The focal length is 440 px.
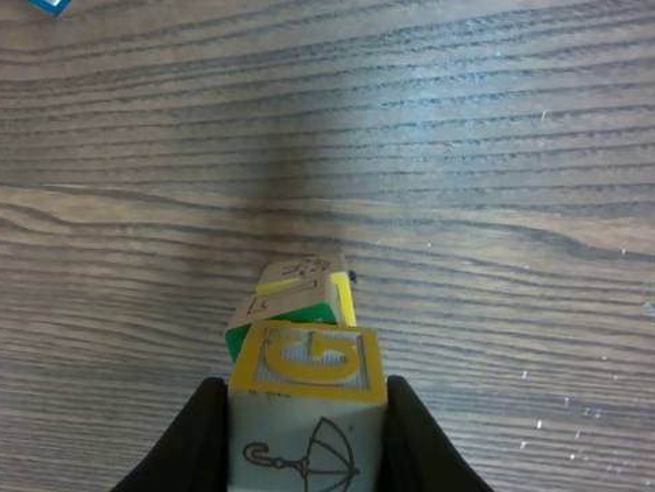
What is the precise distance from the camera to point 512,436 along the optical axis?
18.4 centimetres

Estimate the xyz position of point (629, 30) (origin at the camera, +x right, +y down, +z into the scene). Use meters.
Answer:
(0.102, -0.073, 0.157)

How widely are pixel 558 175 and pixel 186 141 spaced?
0.137 metres

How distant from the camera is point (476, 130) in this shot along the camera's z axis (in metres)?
0.163

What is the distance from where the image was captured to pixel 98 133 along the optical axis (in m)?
0.162

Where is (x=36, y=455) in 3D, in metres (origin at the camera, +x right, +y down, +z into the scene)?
(-0.130, 0.093, 0.186)

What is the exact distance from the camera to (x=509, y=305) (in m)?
0.174

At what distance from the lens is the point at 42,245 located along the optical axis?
16.9cm

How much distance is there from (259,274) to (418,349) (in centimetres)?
6.9

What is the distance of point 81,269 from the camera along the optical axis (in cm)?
17.1

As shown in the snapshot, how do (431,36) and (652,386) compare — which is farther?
(652,386)

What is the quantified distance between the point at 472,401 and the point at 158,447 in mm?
148

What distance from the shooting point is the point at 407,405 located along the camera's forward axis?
8.0 cm

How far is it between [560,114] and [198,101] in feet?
0.425

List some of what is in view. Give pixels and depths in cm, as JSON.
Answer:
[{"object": "green-sided wooden cube", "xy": [287, 305], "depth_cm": 11.8}]

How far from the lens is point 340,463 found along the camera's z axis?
8.3 cm

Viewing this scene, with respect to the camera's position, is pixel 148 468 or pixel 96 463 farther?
pixel 96 463

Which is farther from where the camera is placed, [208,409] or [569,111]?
[569,111]
